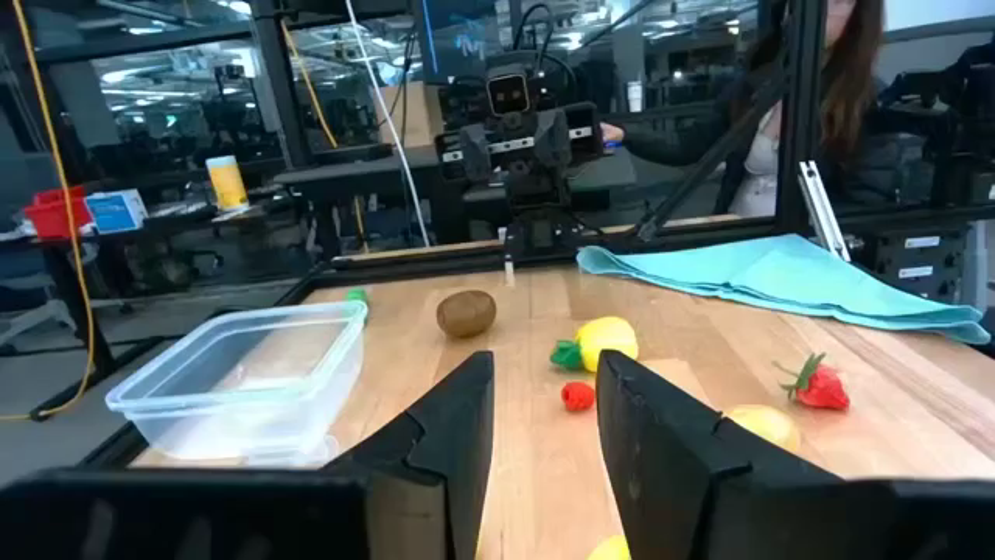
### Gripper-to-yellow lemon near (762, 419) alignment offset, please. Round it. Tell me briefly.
0.15m right and 0.13m down.

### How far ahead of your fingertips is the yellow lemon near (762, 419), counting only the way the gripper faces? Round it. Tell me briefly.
Still 0.17m.

